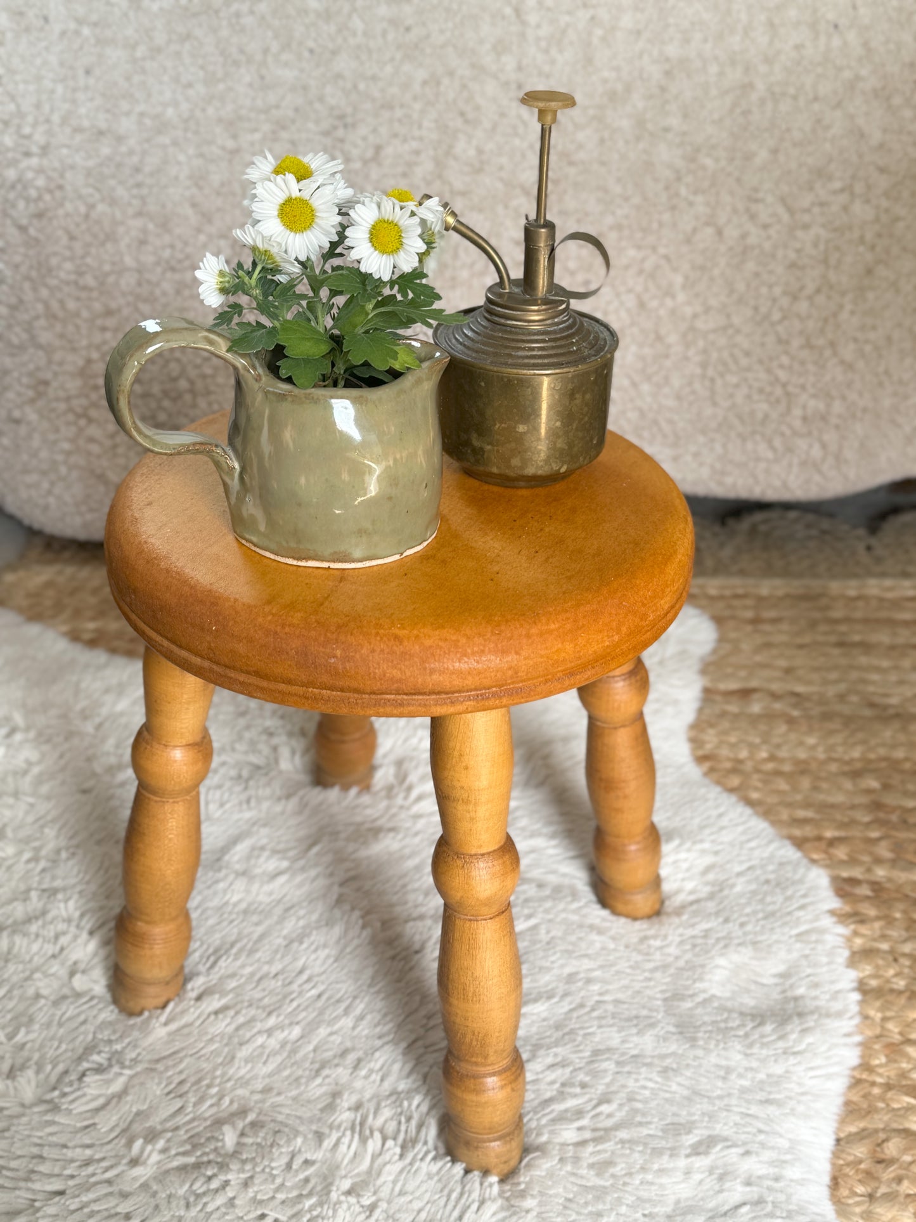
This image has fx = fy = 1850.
Query: What's the camera's distance to the sage green glazed jug?
Result: 810mm
Query: I want to know how far the turned wooden stool leg located at (x=478, y=940) is from the camera.
Result: 867mm
Query: So how far away from us is the ribbed brass lid in this picture?
Result: 875mm
Query: Guess how far the wooden stool is from the lens.
Result: 791mm
